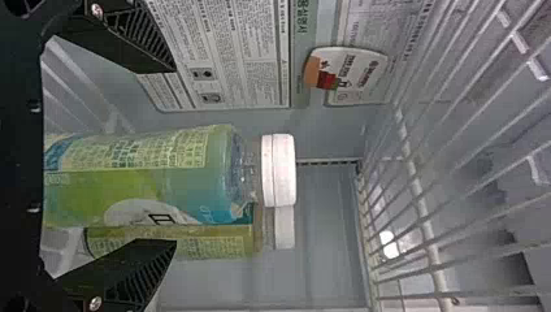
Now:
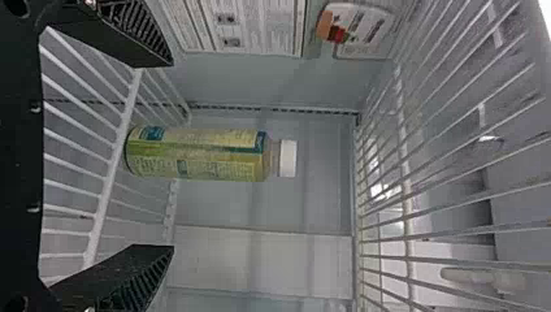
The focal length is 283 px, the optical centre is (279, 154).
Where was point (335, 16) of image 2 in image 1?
[323, 61]
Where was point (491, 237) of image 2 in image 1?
[536, 298]
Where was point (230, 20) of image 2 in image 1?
[208, 74]
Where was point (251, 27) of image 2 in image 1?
[231, 81]
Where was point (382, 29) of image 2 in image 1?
[376, 71]
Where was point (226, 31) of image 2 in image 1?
[204, 87]
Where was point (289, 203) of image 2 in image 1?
[290, 271]
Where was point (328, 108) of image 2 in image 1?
[324, 159]
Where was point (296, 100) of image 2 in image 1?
hidden
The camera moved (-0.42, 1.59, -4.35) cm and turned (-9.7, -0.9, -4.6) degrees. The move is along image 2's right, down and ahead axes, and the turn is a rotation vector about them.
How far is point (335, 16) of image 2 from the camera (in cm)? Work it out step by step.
Same point in image 1: (323, 61)
Lens distortion: small
Without the rotation = (323, 61) rotated by (9.7, 0.9, 4.6) degrees = (341, 8)
Shift in y = 8 − 16 = -8 px, too small to triangulate
Estimated depth ≈ 26.6 cm
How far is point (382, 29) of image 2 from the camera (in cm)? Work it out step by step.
Same point in image 1: (376, 71)
Lens distortion: small
Without the rotation = (376, 71) rotated by (9.7, 0.9, 4.6) degrees = (396, 24)
Shift in x = 396 − 382 = 14 px
Pixels from centre = 396 − 279 = 117 px
Depth = (focal length × move right − pixels from centre × move ahead) / shift = (283 × (-0.42) − 117 × (-4.35)) / 14 = (-118.86 − (-508.95)) / 14 = 390.09 / 14 = 27.9 cm
